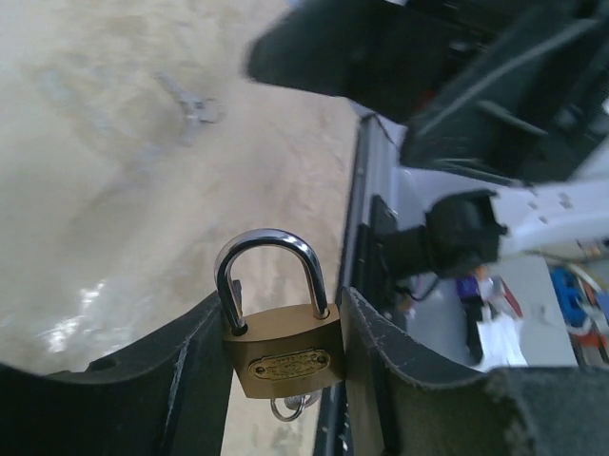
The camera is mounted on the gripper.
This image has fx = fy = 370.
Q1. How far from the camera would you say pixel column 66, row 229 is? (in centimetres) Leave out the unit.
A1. 18.4

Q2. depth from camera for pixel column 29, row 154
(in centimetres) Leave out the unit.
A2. 18.0

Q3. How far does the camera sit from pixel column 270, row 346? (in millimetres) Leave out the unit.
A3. 114

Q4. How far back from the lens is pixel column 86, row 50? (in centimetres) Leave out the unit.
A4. 22.2

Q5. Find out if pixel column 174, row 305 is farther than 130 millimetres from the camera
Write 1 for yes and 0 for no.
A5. 1

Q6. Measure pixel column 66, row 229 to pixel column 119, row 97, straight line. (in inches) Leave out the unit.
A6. 3.8

